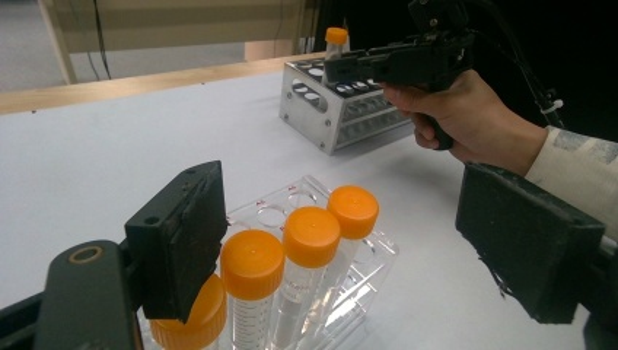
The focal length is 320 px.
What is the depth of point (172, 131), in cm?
35.8
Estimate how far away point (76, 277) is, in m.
0.05
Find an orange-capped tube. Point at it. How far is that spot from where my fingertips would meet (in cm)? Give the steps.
Where the fingertips would meet: at (336, 180), depth ~ 11.2 cm
Orange-capped tube: at (251, 251), depth ~ 10.1 cm
Forward = object depth - fingertip depth = 10.1 - 11.2 = -1.1 cm
Right of the fingertips ~ -2.8 cm
Down from the fingertips ~ 2.2 cm
Total distance = sqrt(forward**2 + right**2 + down**2) = sqrt((-1.1)**2 + (-2.8)**2 + 2.2**2) = 3.7 cm
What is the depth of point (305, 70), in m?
0.37
